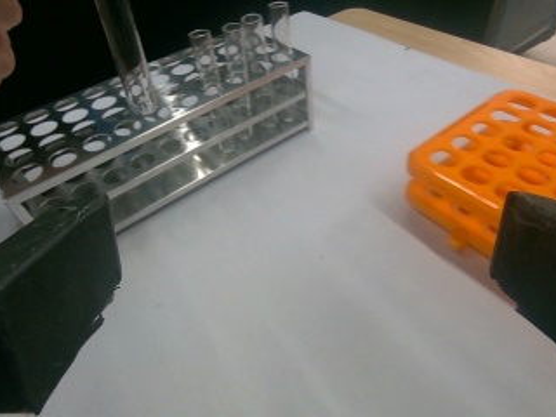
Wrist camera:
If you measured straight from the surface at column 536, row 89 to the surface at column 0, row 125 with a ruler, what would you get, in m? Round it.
It comes to 0.51m.
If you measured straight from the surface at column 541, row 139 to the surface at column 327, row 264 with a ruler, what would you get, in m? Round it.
It comes to 0.16m.
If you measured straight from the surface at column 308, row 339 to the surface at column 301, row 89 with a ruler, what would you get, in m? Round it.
It comes to 0.21m.
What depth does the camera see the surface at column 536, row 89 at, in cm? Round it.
Estimated at 40cm.
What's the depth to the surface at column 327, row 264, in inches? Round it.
Maybe 10in.
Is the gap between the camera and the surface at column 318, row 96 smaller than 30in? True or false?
True
